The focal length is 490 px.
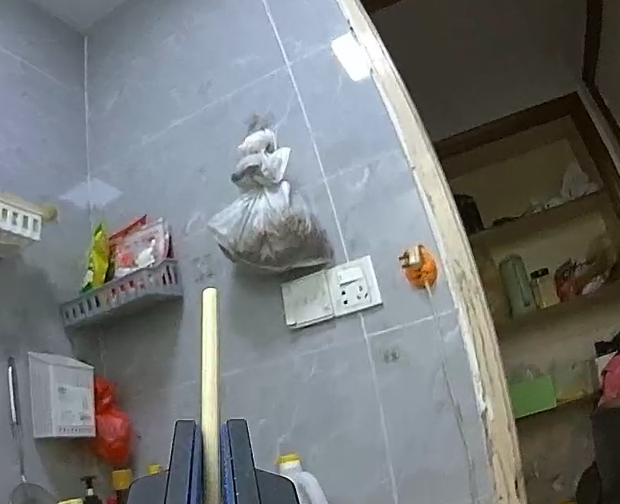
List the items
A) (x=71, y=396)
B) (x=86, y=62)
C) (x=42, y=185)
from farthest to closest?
1. (x=86, y=62)
2. (x=42, y=185)
3. (x=71, y=396)

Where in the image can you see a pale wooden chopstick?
[208, 364]

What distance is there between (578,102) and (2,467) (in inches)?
94.83

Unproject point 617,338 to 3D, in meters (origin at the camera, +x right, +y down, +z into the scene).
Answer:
(1.264, 0.296, 1.685)

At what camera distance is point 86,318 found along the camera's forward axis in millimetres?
917

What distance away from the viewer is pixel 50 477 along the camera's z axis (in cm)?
74.9

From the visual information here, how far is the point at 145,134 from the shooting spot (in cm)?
112.6

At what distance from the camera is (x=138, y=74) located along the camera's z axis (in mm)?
1200

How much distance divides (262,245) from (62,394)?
451 millimetres

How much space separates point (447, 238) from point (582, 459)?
56.92 inches

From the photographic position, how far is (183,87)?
43.87 inches

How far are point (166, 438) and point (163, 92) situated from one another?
815mm

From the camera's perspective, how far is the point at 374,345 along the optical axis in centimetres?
79.7

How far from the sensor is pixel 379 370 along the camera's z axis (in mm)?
783

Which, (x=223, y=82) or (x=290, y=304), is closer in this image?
(x=290, y=304)

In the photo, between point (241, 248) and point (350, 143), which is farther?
point (350, 143)

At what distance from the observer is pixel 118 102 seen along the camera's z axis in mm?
1204

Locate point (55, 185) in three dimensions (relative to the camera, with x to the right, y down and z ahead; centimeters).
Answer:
(-59.3, -17.2, 105.1)
